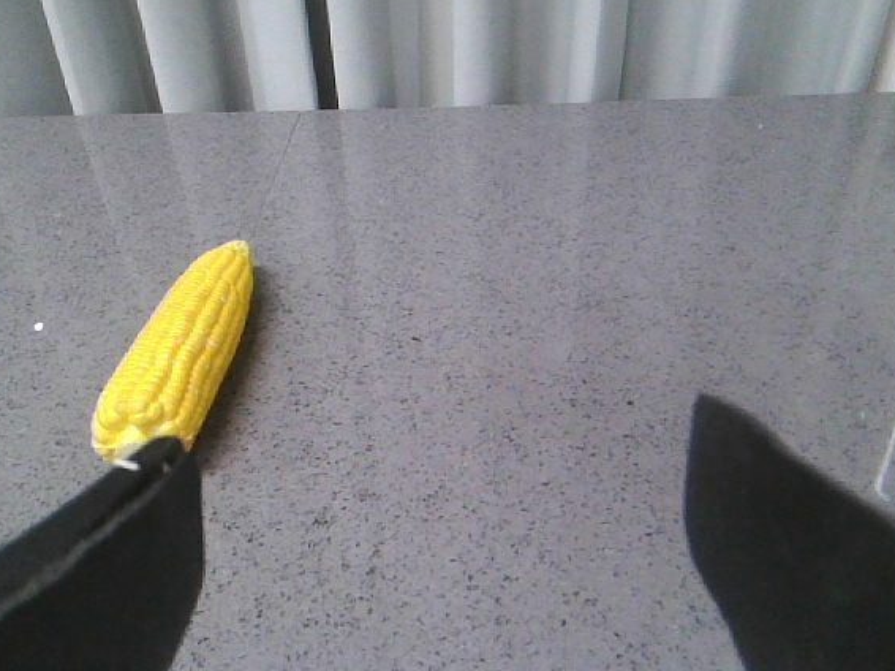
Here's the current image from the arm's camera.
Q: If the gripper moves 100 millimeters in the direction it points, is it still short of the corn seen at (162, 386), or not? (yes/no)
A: yes
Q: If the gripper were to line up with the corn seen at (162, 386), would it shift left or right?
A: left
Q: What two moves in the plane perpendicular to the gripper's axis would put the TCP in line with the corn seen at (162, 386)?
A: 129 millimeters left, 104 millimeters down
